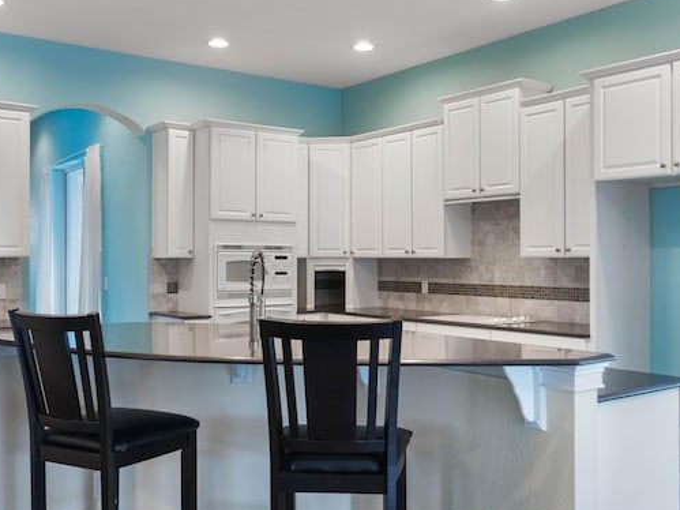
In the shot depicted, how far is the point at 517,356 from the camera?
228 cm

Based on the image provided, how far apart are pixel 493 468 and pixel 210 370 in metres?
1.16

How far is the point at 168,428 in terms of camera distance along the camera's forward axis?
2.48 m

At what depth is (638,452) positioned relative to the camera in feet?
8.08

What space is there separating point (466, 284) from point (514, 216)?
711mm

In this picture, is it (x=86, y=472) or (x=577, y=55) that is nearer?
(x=86, y=472)

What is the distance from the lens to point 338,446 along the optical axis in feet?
6.87

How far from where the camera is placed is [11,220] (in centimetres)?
493

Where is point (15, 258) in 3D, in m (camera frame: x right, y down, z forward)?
(-2.29, 0.02, 5.20)

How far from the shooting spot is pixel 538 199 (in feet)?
15.1

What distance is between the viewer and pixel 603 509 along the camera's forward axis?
2358 millimetres

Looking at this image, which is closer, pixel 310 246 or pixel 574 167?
pixel 574 167

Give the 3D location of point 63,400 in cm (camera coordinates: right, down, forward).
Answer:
(-89, 47, 237)

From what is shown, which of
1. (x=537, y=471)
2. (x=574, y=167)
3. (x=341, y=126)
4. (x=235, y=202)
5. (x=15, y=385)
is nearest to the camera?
(x=537, y=471)

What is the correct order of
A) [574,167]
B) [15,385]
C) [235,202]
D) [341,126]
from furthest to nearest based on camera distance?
[341,126] → [235,202] → [574,167] → [15,385]

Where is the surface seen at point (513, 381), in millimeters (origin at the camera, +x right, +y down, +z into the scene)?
(537, 391, 2268)

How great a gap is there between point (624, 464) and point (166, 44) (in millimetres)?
4338

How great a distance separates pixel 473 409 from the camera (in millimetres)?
2553

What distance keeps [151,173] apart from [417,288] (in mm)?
2339

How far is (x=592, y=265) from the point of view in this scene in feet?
13.6

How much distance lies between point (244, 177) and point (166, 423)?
11.0 ft

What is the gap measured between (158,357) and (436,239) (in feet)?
11.0
